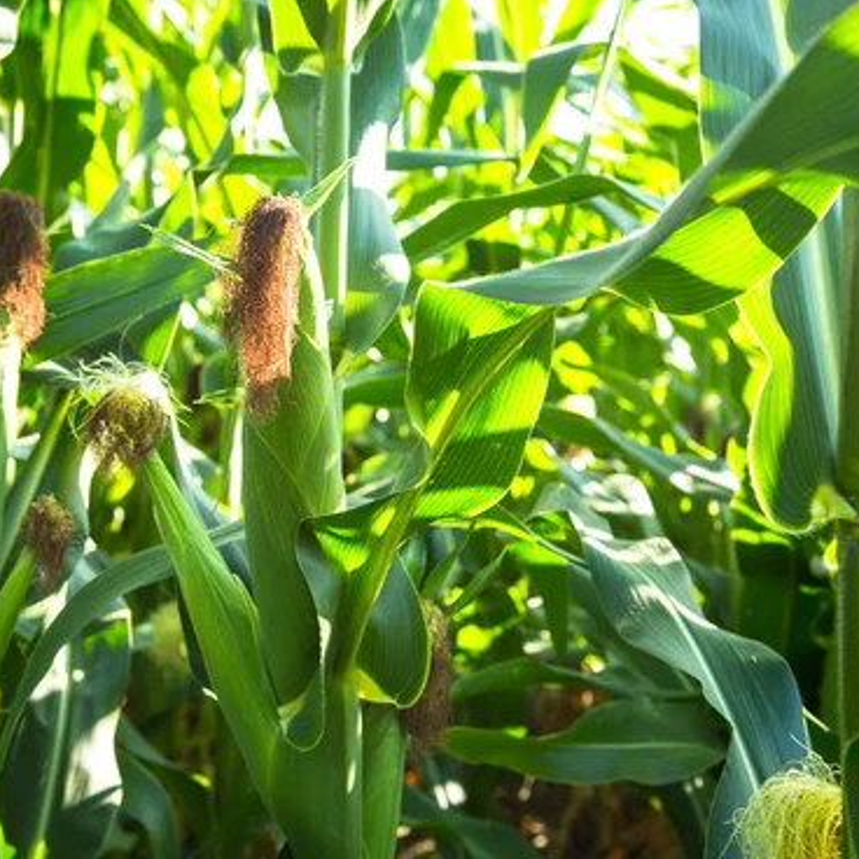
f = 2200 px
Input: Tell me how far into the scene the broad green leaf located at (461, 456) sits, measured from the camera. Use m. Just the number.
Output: 1.117
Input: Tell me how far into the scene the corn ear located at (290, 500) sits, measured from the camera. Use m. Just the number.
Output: 1.128
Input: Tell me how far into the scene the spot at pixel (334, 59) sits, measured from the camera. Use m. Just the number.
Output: 1.224
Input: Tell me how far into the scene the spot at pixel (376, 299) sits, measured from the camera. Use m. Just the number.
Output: 1.196
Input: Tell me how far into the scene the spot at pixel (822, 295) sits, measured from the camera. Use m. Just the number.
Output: 1.151
